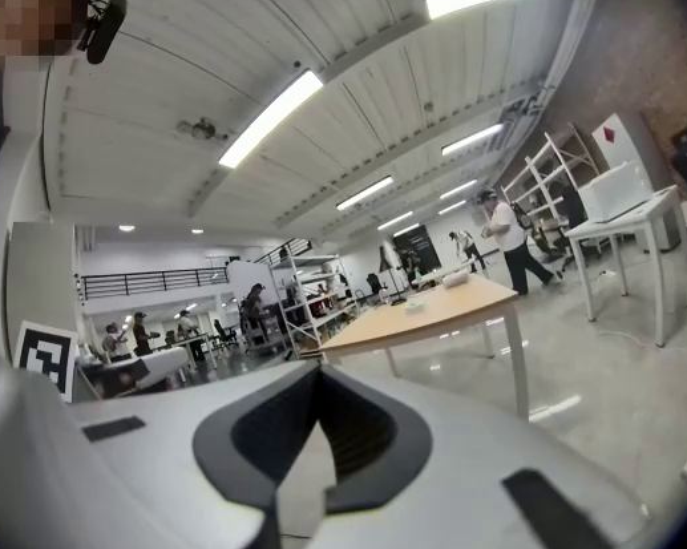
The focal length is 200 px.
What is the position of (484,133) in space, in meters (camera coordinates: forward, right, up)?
(2.638, 2.492, 2.350)

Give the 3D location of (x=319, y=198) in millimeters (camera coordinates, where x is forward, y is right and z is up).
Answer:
(3797, -462, 1514)

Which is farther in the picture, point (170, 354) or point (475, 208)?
point (475, 208)

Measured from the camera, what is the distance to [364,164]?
332.1 cm

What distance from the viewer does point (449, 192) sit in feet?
16.118

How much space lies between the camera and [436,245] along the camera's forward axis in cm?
550.6

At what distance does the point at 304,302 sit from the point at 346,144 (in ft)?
8.830

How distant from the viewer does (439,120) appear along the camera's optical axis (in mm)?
2642

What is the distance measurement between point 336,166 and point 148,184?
285.8 centimetres

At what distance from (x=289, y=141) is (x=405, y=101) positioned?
166.2cm

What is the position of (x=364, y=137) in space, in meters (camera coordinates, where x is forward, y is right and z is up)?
(2.618, 0.357, 2.034)

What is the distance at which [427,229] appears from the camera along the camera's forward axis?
552.9cm

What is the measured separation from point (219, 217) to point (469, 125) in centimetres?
500.5

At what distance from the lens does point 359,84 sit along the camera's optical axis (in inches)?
65.25

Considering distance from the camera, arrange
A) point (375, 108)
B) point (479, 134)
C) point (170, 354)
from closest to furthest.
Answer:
point (170, 354), point (375, 108), point (479, 134)

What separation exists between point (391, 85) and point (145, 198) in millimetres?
3509

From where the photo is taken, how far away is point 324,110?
190.1 cm

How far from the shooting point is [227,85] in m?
1.140

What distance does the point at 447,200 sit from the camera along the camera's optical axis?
506.7 centimetres

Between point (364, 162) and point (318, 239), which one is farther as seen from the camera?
point (318, 239)

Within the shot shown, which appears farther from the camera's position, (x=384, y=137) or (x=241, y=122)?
(x=384, y=137)

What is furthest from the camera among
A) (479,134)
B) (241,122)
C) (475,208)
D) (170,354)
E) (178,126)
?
(475,208)

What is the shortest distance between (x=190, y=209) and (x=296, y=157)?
1.814 metres
